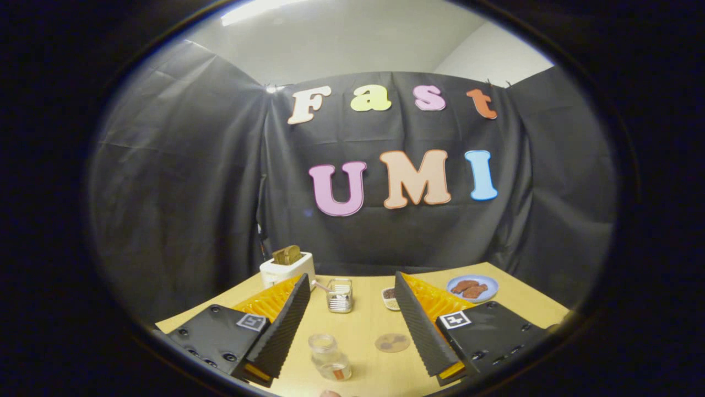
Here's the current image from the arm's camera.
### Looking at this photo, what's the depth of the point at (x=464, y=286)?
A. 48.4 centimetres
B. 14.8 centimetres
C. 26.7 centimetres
A.

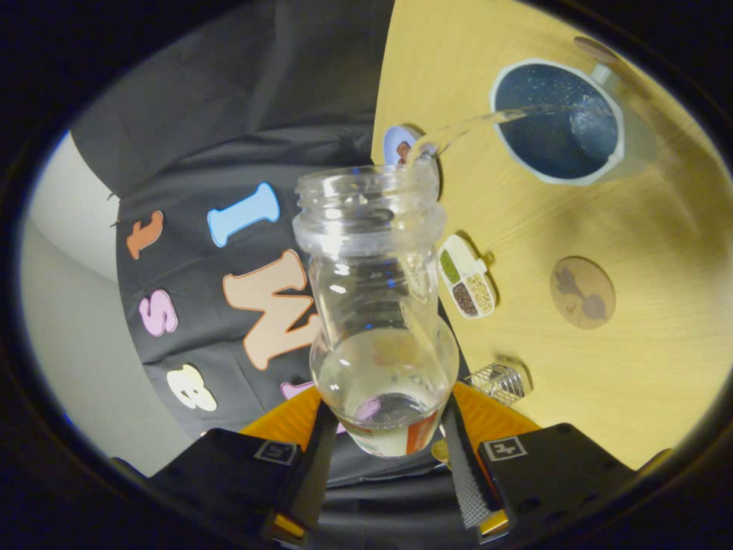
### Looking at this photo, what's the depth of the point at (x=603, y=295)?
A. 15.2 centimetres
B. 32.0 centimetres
A.

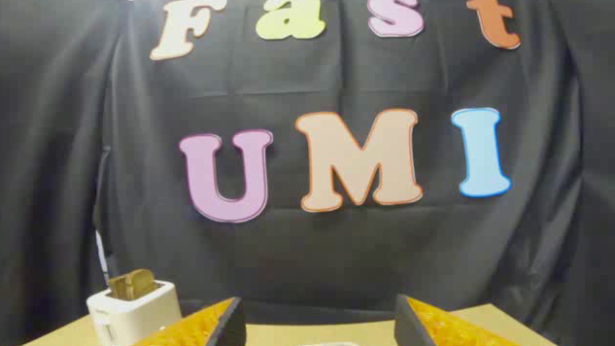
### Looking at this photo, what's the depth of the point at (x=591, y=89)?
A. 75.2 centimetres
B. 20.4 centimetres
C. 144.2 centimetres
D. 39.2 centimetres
A.

